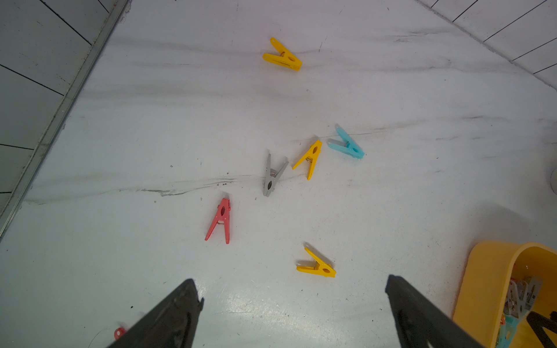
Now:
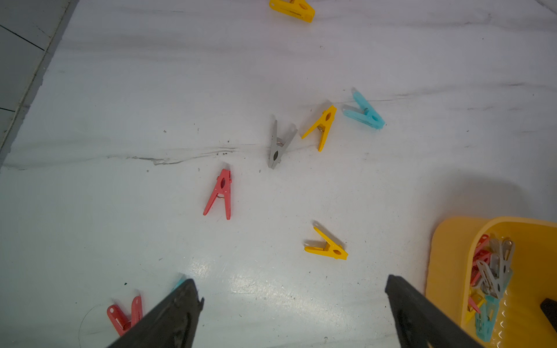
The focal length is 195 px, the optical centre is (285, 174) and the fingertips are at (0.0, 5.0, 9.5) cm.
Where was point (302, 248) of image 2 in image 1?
[295, 267]
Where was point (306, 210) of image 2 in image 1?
[298, 233]
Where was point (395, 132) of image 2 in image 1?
[374, 161]
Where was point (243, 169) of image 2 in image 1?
[240, 198]
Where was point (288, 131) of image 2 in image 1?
[281, 163]
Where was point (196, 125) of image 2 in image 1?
[199, 160]
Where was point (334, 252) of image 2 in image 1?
[324, 271]
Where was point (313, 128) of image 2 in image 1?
[302, 160]
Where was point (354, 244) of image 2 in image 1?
[341, 262]
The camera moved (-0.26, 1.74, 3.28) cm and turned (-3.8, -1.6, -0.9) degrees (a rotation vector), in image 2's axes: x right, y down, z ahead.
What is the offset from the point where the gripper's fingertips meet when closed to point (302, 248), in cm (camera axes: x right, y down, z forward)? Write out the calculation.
In image 1: (295, 267)
Lens distortion: small
With the camera's turn undone = (295, 267) rotated by (3.8, 1.6, 0.9) degrees = (299, 252)
Disparity in y = 252 - 248 = 4 px, too small to triangulate
Depth by eye ≈ 25.4 cm
Right of the camera ≈ 2.3 cm
Down from the camera ≈ 9.0 cm
From the fingertips = (right, down, depth) - fingertips = (2.3, 9.0, 25.4) - (0.0, 5.0, 9.5) = (2.3, 4.0, 15.9) cm
Would closing now pinch that exact spot? no
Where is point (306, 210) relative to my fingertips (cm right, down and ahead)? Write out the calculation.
In image 1: (298, 233)
Lens distortion: small
With the camera's turn undone = (298, 233) rotated by (3.8, 1.6, 0.9) degrees = (302, 219)
Disparity in y = 219 - 210 = 9 px, too small to triangulate
Depth by eye ≈ 25.4 cm
Right of the camera ≈ 2.8 cm
Down from the camera ≈ 4.5 cm
From the fingertips = (right, down, depth) - fingertips = (2.8, 4.5, 25.4) - (0.0, 5.0, 9.5) = (2.8, -0.5, 15.9) cm
Would closing now pinch that exact spot? no
